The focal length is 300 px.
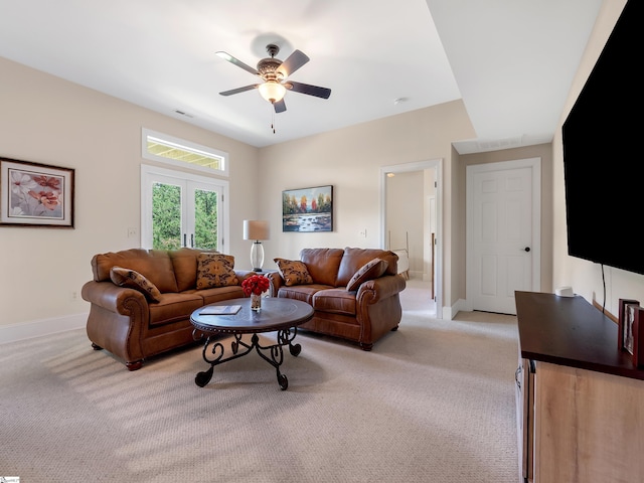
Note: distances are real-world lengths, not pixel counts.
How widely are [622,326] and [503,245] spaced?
365cm

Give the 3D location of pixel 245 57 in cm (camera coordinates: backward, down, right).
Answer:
(-299, -183, -77)

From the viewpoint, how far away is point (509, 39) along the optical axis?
191 centimetres

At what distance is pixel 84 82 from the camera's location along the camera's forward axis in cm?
354

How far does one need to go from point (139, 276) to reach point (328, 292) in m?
1.82

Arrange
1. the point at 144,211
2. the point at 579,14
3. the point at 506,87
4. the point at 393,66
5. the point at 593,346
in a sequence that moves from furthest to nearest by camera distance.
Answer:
1. the point at 144,211
2. the point at 393,66
3. the point at 506,87
4. the point at 579,14
5. the point at 593,346

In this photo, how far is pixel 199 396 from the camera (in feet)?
6.82

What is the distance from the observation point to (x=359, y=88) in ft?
11.8

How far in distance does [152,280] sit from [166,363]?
37.9 inches

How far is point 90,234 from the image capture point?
3746 millimetres

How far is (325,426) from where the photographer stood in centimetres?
177

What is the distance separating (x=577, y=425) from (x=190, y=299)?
9.51 feet

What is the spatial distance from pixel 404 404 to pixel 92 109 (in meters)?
4.70

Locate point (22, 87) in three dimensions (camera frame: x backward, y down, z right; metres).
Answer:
(-3.21, -1.65, -3.21)

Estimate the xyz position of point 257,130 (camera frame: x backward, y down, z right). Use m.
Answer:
(-5.06, -1.88, -1.10)

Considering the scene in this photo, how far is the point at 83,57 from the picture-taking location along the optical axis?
304 cm

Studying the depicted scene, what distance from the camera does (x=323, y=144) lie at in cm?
518

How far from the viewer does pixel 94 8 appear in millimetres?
2355

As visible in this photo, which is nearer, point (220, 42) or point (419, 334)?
point (220, 42)

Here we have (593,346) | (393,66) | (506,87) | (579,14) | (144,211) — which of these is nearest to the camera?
(593,346)

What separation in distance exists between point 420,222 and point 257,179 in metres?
4.28

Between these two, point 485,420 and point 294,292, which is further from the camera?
point 294,292

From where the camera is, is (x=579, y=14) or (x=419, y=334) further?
(x=419, y=334)
